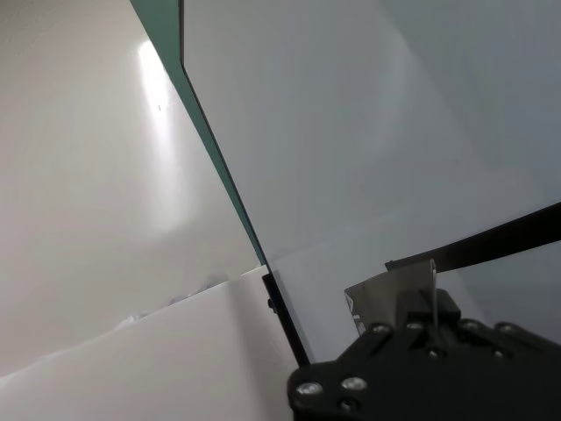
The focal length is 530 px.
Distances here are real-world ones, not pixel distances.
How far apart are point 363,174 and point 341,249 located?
12.6 cm

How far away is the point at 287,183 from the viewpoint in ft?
1.982

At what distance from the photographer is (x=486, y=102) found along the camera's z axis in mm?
256

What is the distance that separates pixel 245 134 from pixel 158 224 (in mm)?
632

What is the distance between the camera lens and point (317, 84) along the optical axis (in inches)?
16.81

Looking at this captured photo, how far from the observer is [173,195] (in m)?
1.290

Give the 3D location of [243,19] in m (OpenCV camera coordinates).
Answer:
(-0.045, -0.198, 0.533)

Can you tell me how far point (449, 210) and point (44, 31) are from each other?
57.16 inches

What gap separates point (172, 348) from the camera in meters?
1.023

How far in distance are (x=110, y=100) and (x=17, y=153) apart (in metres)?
0.259

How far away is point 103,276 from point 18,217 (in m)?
0.252

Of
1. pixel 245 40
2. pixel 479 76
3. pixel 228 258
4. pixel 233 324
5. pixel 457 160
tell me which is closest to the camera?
pixel 479 76

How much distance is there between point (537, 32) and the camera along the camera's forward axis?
0.215 meters

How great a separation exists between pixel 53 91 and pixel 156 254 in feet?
1.742

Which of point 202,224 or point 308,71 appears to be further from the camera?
point 202,224

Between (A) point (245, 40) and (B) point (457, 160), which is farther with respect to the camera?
(A) point (245, 40)

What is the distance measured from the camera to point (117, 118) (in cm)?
136.2

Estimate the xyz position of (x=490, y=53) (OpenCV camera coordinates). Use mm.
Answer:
(91, -74, 242)

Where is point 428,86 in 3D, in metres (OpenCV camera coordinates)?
(0.077, -0.072, 0.293)

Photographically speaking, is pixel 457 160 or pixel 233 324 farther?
pixel 233 324

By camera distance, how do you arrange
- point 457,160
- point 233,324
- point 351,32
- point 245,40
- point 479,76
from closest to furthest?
point 479,76 < point 457,160 < point 351,32 < point 245,40 < point 233,324

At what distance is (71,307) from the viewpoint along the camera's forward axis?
3.817 ft

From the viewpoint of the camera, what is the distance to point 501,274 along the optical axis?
29.2cm
